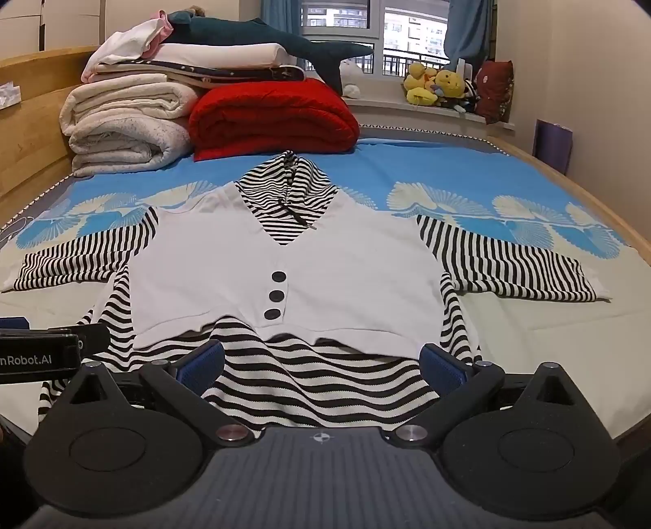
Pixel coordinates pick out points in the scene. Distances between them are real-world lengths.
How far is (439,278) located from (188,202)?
21.83 inches

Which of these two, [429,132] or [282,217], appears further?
[429,132]

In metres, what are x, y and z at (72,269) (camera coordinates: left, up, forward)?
(0.467, 0.007, 0.427)

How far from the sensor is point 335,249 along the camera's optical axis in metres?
0.506

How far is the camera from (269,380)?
0.284m

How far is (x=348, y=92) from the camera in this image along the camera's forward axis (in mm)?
1359

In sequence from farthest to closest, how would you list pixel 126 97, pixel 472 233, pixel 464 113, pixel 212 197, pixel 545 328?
pixel 464 113
pixel 126 97
pixel 212 197
pixel 472 233
pixel 545 328

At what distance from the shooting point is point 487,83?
4.147ft

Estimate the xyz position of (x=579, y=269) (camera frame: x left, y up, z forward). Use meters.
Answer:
(-0.509, 0.009, 0.450)

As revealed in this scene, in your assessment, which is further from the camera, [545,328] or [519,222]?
[519,222]

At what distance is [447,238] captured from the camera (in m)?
0.529

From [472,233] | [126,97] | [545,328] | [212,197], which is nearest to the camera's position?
[545,328]

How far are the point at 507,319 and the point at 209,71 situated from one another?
114.5cm

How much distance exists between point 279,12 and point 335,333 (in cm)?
210.2

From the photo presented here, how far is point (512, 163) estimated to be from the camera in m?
1.057

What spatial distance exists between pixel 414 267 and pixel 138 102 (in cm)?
108.0

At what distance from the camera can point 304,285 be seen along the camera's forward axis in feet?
1.392

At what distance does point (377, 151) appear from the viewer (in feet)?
3.363

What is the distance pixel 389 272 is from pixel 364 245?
7.9cm

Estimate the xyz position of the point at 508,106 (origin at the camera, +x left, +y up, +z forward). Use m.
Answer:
(-1.026, 0.922, 1.274)

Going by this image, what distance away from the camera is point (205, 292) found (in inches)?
16.03

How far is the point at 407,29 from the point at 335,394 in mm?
2534

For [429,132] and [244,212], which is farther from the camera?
[429,132]
